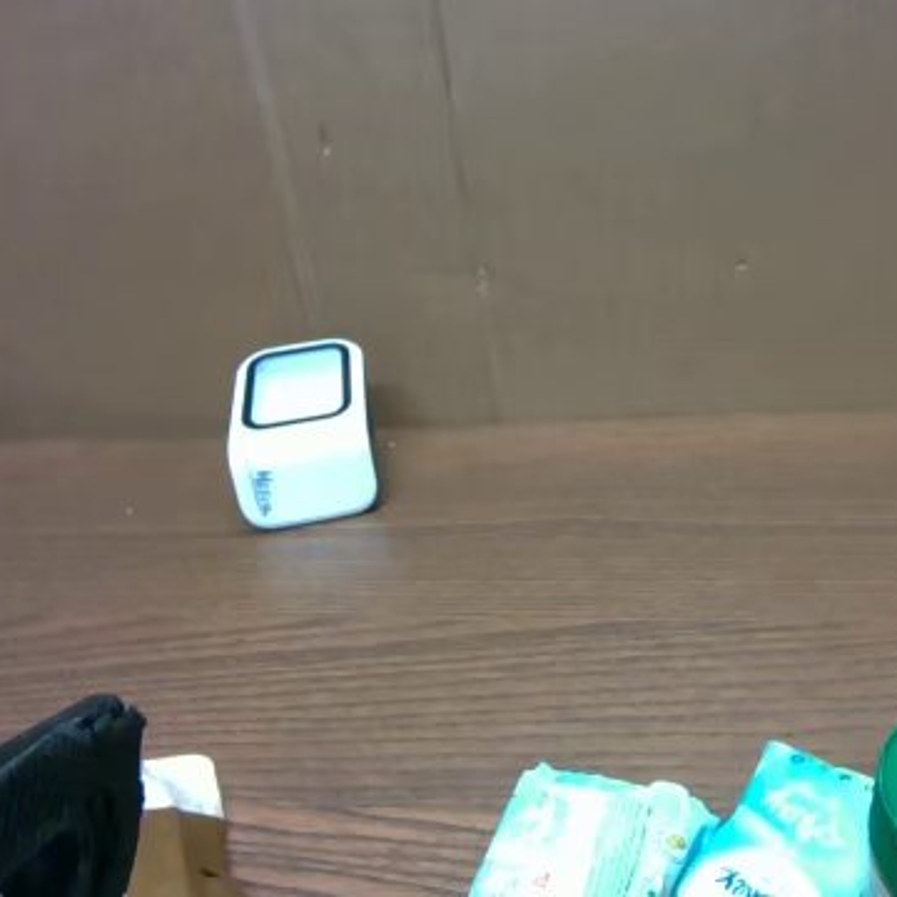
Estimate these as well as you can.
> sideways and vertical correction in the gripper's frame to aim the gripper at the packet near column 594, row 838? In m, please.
To center the packet near column 594, row 838 on the tool axis, the gripper moves 0.008 m to the right and 0.159 m down.
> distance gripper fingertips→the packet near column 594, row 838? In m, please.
The packet near column 594, row 838 sits 0.198 m from the gripper's fingertips.
